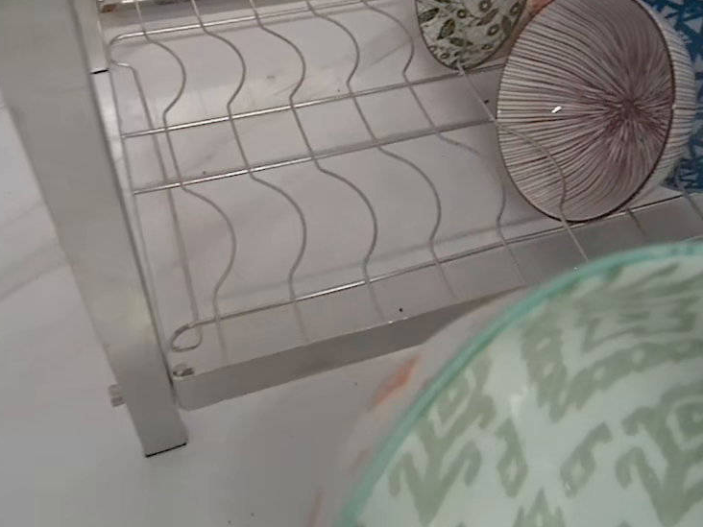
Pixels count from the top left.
- the point at (664, 411) distance to camera: 13.7 cm.
- the point at (309, 109) distance to camera: 43.7 cm.
- the point at (423, 6) distance to camera: 45.4 cm.
- the point at (176, 504) distance to camera: 29.9 cm.
- the point at (496, 154) distance to camera: 43.3 cm.
- the point at (63, 227) distance to camera: 17.8 cm.
- the point at (530, 515) z-depth: 14.2 cm.
